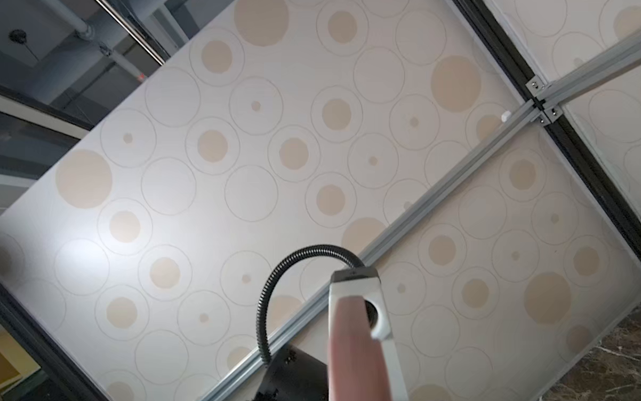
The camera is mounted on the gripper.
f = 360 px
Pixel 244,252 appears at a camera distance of 0.722 meters.
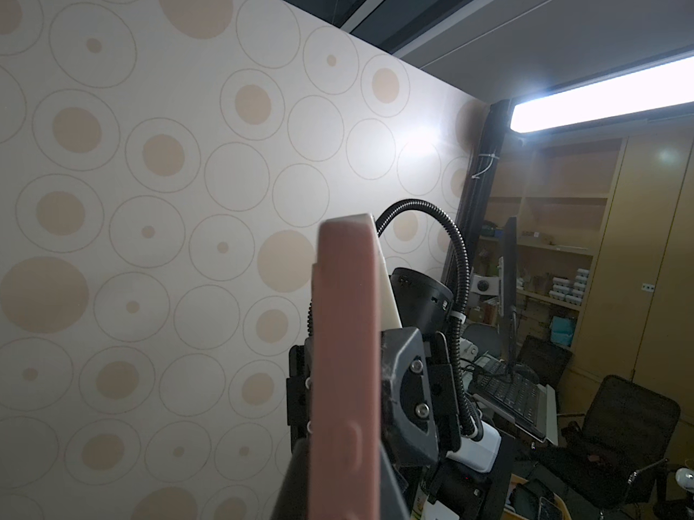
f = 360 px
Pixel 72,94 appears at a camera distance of 0.485 meters.
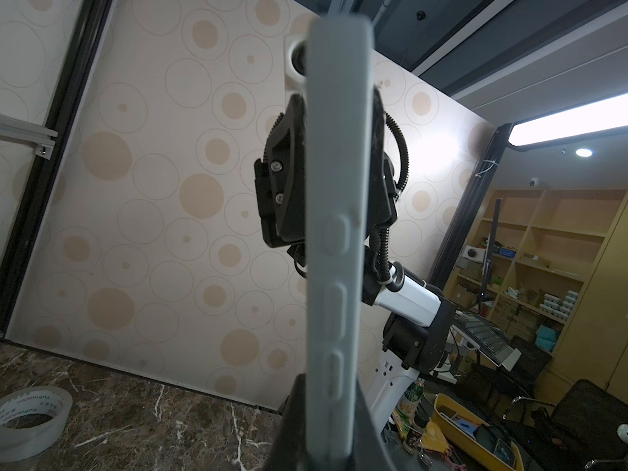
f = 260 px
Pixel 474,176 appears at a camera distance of 0.758 meters.
